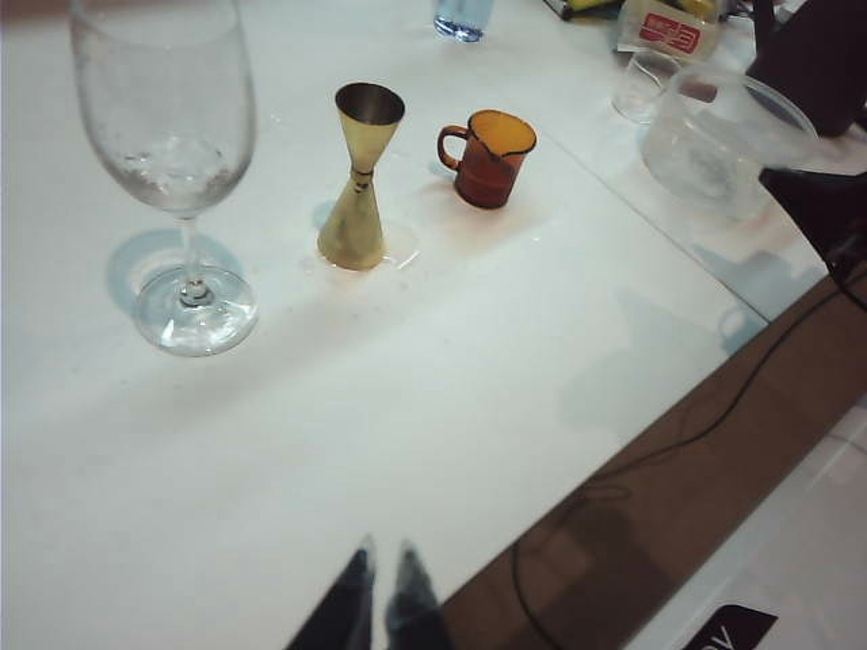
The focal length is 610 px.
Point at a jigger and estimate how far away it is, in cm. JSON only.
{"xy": [371, 109], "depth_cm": 38.4}
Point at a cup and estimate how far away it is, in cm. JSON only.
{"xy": [497, 136], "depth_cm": 51.0}
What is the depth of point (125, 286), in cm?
40.2
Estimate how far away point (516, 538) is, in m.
0.361
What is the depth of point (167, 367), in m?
0.374
